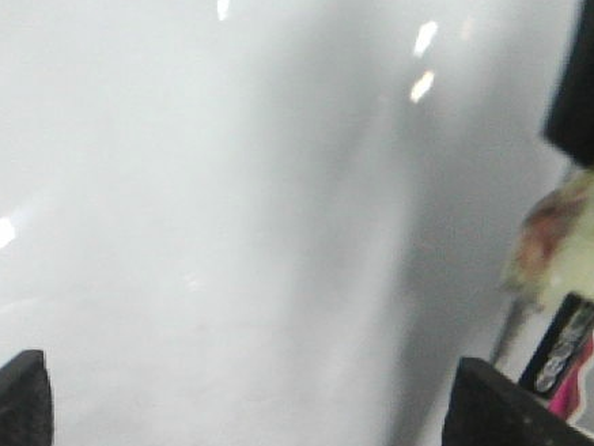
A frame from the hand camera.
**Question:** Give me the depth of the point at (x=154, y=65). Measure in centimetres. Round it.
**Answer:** Estimated at 18 centimetres.

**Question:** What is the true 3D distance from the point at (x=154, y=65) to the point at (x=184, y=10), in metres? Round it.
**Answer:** Approximately 0.02 metres.

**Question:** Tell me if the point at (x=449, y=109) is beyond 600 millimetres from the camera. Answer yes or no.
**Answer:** No

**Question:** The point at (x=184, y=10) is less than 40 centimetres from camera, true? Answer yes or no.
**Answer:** Yes

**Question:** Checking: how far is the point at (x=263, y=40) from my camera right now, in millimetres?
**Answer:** It's roughly 199 millimetres from the lens.

